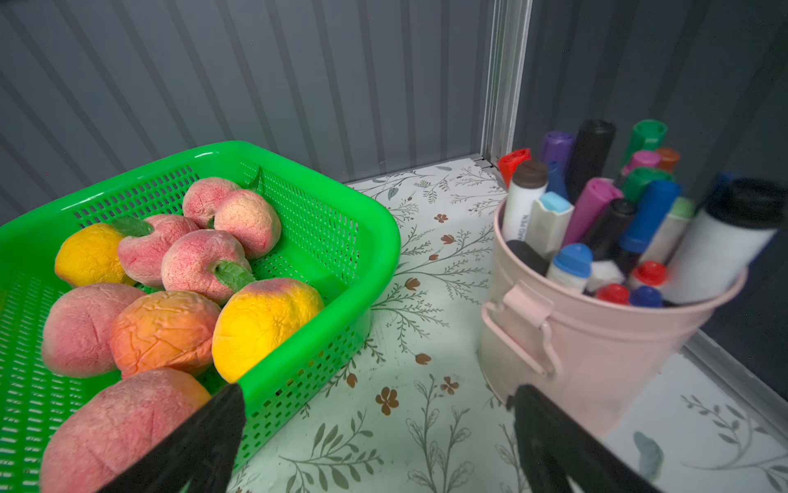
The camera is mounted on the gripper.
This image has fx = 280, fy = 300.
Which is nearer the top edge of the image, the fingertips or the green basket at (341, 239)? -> the green basket at (341, 239)
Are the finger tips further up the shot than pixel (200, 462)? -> yes
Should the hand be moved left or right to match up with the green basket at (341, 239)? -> left
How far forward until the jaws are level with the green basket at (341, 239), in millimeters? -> 158 millimeters
